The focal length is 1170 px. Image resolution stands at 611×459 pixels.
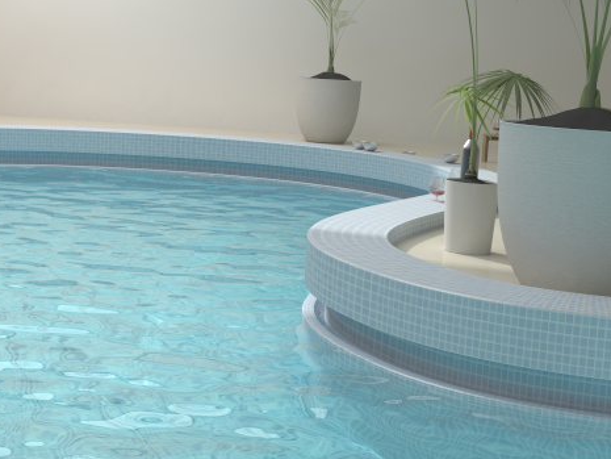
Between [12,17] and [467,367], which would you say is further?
[12,17]

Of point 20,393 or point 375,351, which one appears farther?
point 375,351

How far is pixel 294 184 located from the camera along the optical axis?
33.4ft

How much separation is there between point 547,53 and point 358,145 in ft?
11.4

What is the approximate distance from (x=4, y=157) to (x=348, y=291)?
6500mm

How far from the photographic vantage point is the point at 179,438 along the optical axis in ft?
11.0

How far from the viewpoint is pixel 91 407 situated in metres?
3.58

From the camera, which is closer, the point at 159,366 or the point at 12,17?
the point at 159,366

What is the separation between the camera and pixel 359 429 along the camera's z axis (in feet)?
11.8

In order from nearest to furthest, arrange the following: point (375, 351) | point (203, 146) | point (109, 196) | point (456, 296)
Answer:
point (456, 296) < point (375, 351) < point (109, 196) < point (203, 146)

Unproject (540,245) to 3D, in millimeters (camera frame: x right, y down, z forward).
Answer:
(855, 53, 4414)

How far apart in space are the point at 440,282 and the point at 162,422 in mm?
1236

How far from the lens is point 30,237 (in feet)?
21.4

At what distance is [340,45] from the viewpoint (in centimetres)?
1273

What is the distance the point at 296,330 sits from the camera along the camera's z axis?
4.80 m

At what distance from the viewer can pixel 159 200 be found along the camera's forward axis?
8.52m

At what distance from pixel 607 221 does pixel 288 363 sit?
4.09 ft

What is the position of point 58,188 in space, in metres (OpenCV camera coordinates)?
(-1.89, -0.31, 8.79)

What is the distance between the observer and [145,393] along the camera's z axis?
3.76m

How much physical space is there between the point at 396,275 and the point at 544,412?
708 mm

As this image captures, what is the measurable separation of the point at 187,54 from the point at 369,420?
956 cm

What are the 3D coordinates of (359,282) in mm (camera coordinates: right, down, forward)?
(197, 194, 4432)

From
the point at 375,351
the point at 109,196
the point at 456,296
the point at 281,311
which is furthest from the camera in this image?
the point at 109,196
